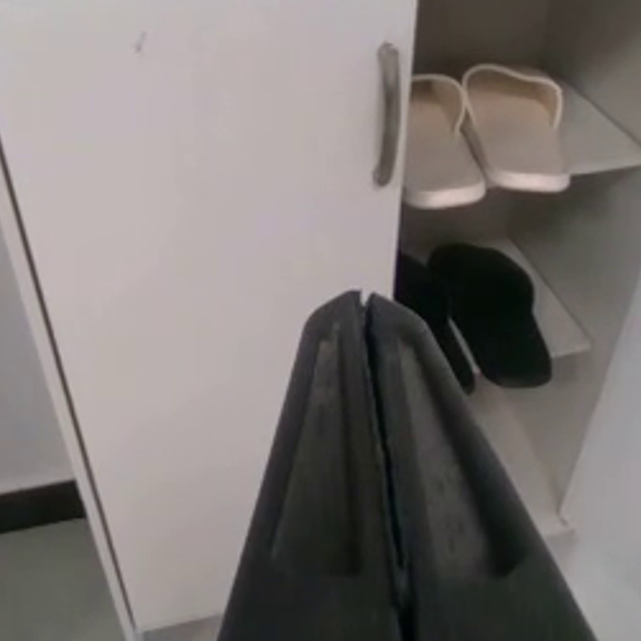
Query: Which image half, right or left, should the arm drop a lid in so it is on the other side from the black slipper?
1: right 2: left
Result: 2
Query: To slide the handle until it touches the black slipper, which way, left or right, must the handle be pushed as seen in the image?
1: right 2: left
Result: 1
